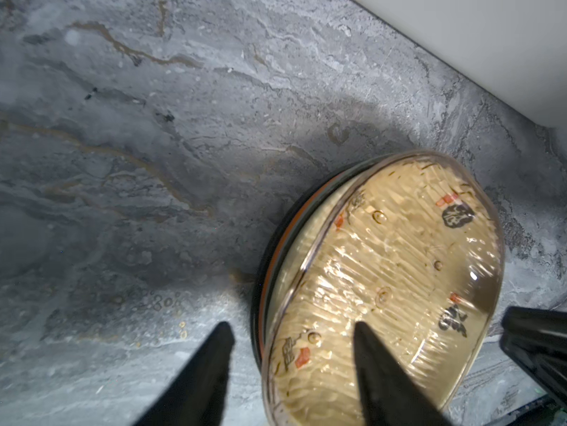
> How far is the point at (426, 362) from me, looking through this camera in centimetres?
From the lens, the point at (426, 362) is about 15.3 cm away.
> So how far is the point at (161, 344) from the point at (421, 106) in centimetres?
The vector from the point at (161, 344) to the point at (421, 106) has a length of 20.5 cm.
> Tell me if the point at (14, 175) is nearer to the camera than 4 cm. True or false?
false
> For the log: distance between the point at (526, 200) and the point at (426, 362) in centimetres?
From the point at (526, 200) to the point at (426, 362) it is 19.0 cm.
> Tell me which of the point at (161, 344) and the point at (108, 164) is more distant from the lens.
Out of the point at (161, 344) and the point at (108, 164), the one further from the camera is the point at (161, 344).
> Estimate depth: the point at (526, 200). Answer in centimetres.
The distance between the lens and the point at (526, 200) is 22.2 cm.
